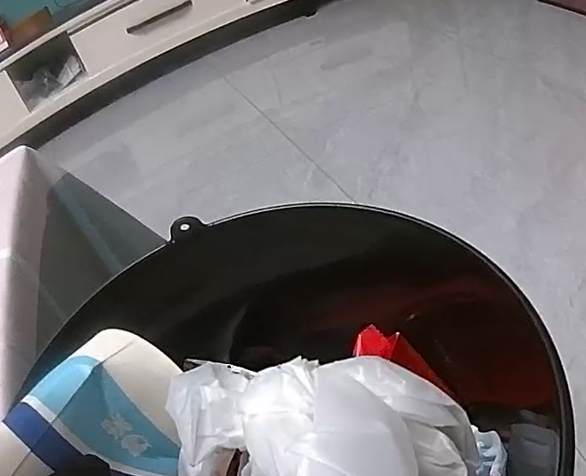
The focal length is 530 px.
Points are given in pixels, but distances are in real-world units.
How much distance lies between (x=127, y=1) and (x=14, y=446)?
1806 mm

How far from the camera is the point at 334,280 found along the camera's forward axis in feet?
0.842

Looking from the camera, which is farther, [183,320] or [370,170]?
[370,170]

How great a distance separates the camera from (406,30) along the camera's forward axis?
156.0 cm

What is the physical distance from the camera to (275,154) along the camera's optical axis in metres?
1.168

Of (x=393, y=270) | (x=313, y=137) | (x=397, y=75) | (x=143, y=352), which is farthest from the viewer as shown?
(x=397, y=75)

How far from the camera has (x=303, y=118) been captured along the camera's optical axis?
1262 millimetres

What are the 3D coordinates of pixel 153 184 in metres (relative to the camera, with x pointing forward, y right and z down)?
(1.254, -0.337, -0.140)

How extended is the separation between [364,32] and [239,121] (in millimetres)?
573

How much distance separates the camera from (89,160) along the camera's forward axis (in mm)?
1511

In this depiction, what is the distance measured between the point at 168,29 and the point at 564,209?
1456 millimetres

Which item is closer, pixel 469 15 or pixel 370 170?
pixel 370 170

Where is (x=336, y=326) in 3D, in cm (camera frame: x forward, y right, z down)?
(27.3, 2.3, 4.6)

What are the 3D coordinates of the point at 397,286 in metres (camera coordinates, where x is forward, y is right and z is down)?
(0.242, 0.048, 0.022)

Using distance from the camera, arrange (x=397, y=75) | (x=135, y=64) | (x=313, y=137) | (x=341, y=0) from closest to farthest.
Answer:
1. (x=313, y=137)
2. (x=397, y=75)
3. (x=135, y=64)
4. (x=341, y=0)

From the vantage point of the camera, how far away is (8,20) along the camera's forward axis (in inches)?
66.58

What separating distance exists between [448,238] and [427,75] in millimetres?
1183

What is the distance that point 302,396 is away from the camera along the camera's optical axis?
11.5cm

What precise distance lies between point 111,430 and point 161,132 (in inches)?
55.47

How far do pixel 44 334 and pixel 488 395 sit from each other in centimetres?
26.0

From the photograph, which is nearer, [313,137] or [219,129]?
[313,137]

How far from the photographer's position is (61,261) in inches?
16.48

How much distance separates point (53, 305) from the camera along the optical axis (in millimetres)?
344
